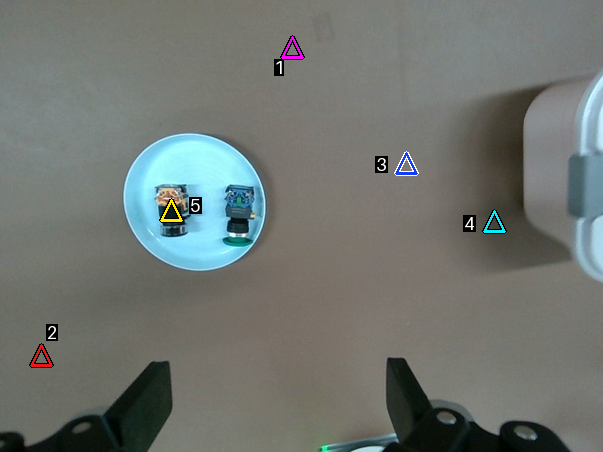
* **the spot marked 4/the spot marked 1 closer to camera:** the spot marked 1
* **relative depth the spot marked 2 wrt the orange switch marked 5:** 85 mm
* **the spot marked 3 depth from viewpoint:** 496 mm
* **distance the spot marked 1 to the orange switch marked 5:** 257 mm
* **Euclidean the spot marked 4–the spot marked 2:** 709 mm
